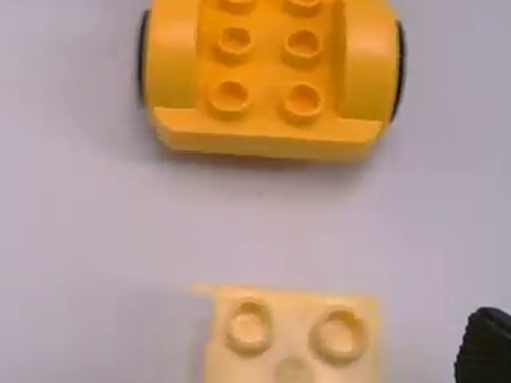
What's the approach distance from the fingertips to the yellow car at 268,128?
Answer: The gripper's remaining advance to be level with the yellow car at 268,128 is 5 cm.
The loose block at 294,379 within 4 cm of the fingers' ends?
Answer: Yes.
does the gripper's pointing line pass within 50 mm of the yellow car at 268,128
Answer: Yes.
